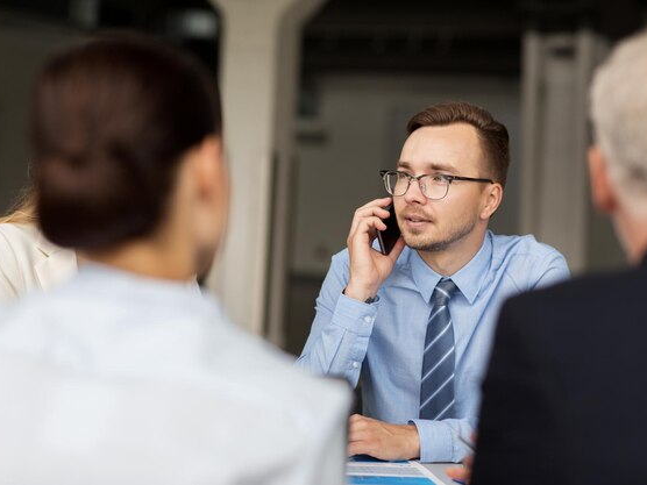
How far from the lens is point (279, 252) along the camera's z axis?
28.3ft

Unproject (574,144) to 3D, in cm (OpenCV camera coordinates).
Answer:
(270, -105, 1083)

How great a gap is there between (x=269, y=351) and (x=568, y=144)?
33.2 ft

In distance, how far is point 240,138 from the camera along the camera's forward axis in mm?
8579

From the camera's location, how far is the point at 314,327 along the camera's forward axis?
292 cm

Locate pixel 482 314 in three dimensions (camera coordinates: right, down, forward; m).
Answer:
(0.45, 0.21, 2.87)

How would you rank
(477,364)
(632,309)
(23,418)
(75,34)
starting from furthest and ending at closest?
(75,34)
(477,364)
(632,309)
(23,418)

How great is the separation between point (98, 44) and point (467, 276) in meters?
1.84

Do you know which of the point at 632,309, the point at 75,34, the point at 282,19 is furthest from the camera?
the point at 75,34

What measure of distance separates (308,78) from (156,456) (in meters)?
18.5

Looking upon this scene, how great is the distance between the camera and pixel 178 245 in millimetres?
1279

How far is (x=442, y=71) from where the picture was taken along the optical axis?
17.5m

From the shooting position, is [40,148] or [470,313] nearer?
[40,148]

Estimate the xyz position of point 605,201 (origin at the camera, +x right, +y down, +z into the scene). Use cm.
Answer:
(41, -6, 148)

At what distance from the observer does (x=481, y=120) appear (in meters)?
3.08

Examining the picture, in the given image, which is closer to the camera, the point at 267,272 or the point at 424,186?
the point at 424,186

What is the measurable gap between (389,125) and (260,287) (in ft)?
39.3

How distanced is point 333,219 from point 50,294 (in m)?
19.1

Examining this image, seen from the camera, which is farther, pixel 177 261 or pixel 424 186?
pixel 424 186

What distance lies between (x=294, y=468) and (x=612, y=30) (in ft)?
35.6

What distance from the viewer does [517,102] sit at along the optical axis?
18.3 metres

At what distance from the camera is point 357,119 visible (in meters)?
20.2

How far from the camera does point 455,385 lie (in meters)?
2.79
